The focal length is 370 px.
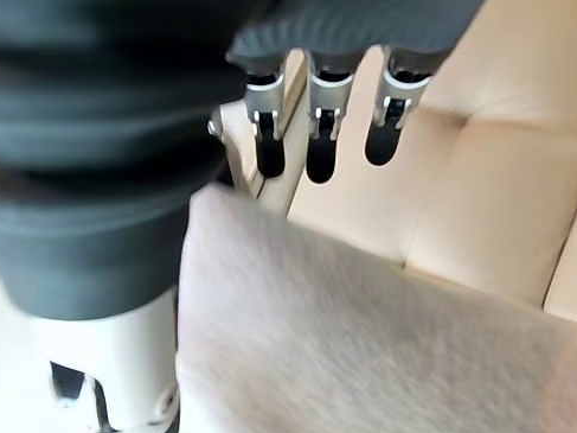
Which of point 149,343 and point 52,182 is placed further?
point 149,343

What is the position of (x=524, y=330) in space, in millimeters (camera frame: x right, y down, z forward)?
(84, 41, 140)

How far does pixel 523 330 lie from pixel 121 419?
0.447ft

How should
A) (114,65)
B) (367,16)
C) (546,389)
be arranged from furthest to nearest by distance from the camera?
(546,389)
(367,16)
(114,65)

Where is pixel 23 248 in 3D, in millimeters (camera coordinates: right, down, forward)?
(-39, 5, 51)

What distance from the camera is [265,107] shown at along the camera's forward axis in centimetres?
17.6

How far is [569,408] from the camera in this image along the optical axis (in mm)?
129

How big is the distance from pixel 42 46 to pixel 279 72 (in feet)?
0.41

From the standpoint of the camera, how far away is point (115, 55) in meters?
0.04

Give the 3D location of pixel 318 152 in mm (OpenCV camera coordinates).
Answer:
(13, -28, 173)

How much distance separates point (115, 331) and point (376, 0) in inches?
2.74

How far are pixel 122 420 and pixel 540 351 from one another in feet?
0.45

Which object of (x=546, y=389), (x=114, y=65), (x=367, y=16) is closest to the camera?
(x=114, y=65)

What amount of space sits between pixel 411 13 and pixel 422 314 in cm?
10.4

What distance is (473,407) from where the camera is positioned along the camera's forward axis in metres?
0.14

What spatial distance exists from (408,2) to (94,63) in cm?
5.0

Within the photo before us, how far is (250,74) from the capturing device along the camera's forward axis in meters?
0.14

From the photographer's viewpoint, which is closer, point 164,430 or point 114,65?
point 114,65

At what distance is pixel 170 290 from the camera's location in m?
0.07

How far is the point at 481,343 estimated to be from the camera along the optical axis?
5.51 inches

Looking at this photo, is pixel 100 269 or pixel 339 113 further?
pixel 339 113

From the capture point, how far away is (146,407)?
0.257ft

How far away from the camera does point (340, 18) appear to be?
0.07 metres
